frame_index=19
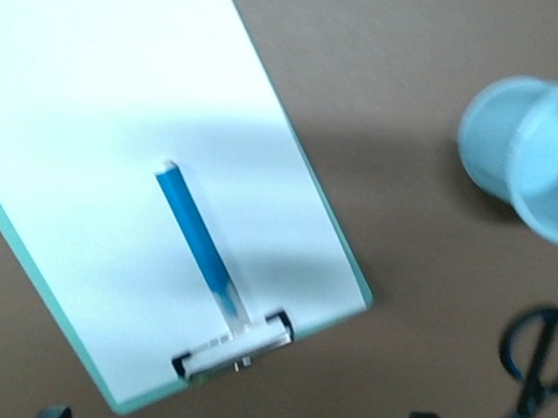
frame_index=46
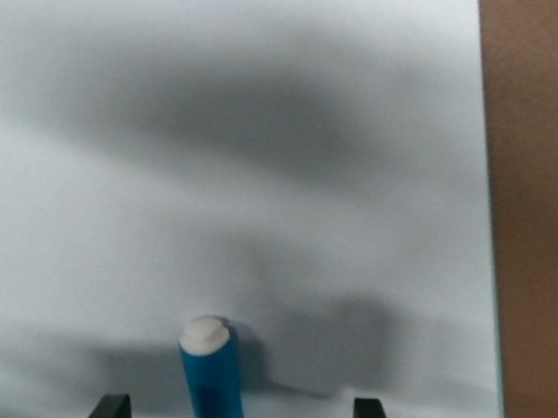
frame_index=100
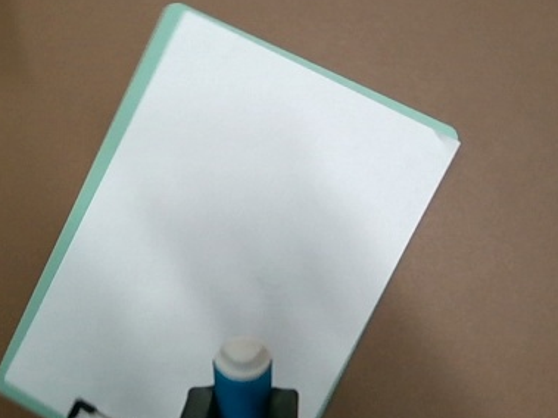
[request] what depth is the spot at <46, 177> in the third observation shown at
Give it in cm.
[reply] 41.3 cm
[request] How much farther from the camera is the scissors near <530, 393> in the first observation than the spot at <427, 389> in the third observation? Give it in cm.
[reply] 6.2 cm
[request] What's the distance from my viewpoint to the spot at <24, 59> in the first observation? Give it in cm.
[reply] 38.4 cm
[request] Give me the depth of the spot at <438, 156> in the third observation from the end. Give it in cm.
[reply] 39.8 cm
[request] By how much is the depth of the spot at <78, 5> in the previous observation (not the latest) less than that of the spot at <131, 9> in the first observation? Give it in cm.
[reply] 22.4 cm
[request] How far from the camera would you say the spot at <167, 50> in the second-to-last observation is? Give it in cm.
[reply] 15.5 cm
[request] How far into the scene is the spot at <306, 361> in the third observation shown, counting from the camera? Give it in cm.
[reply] 38.3 cm
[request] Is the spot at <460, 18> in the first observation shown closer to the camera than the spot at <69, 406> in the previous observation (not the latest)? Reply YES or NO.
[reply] NO
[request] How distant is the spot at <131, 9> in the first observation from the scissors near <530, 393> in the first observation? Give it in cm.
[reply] 40.6 cm
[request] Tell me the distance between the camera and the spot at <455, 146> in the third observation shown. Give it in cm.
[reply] 37.5 cm
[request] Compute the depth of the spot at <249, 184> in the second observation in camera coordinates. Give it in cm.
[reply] 16.6 cm
